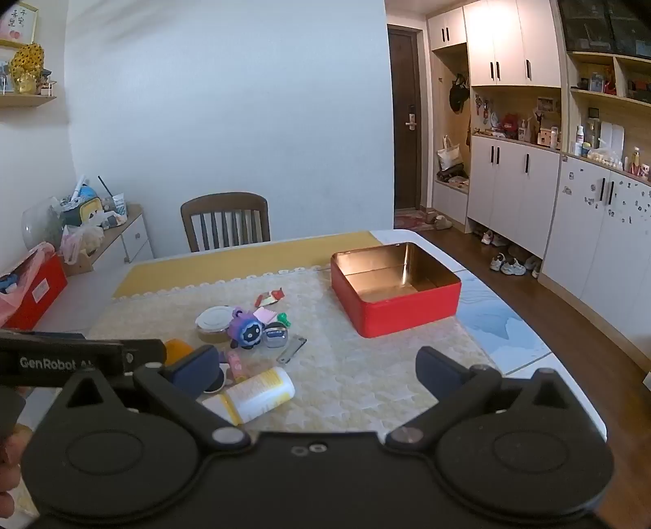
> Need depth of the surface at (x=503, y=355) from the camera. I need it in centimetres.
37.9 cm
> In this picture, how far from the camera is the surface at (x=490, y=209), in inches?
88.8 in
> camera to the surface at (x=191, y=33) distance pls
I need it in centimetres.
93.2 cm
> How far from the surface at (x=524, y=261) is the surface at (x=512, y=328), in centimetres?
207.8 cm
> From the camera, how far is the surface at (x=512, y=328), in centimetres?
43.1 cm
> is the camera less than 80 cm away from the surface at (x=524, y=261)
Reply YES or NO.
NO
